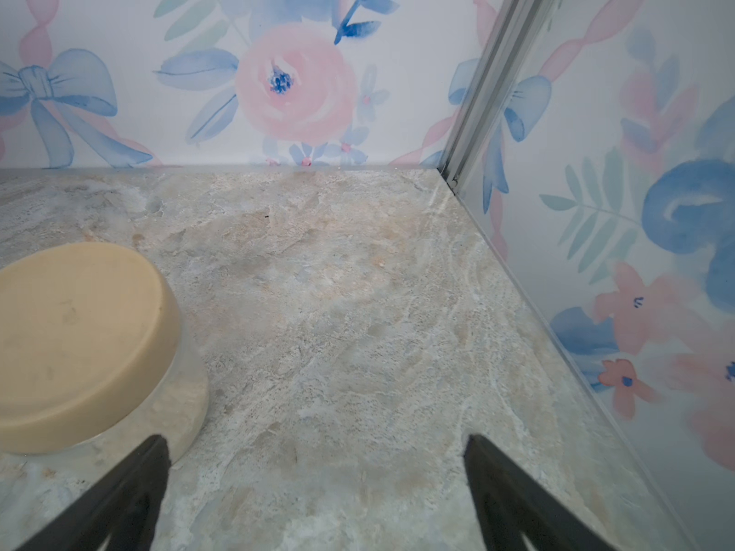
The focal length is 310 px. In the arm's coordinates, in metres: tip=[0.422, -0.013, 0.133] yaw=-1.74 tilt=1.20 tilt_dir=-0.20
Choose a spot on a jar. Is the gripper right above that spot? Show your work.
Jar: at (66, 370)
Going straight down, the gripper lands at: (305, 511)
Offset right in the image ≈ -0.092 m
Offset up in the image ≈ 0.024 m
Image right, in the arm's axes = (cos(yaw), sin(yaw)) = (cos(-1.74), sin(-1.74)) = (-0.168, -0.986)
Image up, in the arm's axes = (-sin(yaw), cos(yaw)) = (0.986, -0.168)
Move = offset right × image right + offset up × image up = -0.092 × (-0.168, -0.986) + 0.024 × (0.986, -0.168) = (0.039, 0.087) m
Target = tip + move = (0.422, -0.013) + (0.039, 0.087) = (0.461, 0.074) m
Distance to move = √(0.039² + 0.087²) = 0.095 m
Lined up (within 0.02 m)? 0.095 ≥ 0.02, so no
